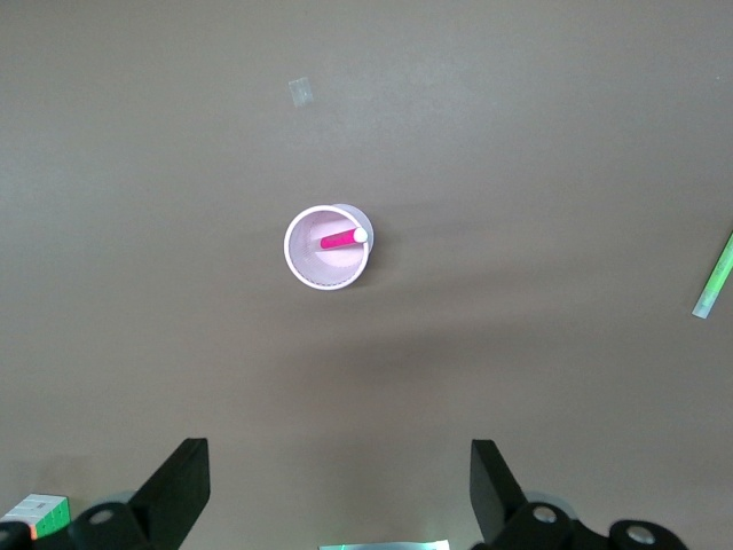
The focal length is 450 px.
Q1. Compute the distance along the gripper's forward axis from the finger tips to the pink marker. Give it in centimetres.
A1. 28.8 centimetres.

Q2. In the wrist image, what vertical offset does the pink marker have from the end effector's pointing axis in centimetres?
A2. Up 8.2 centimetres.

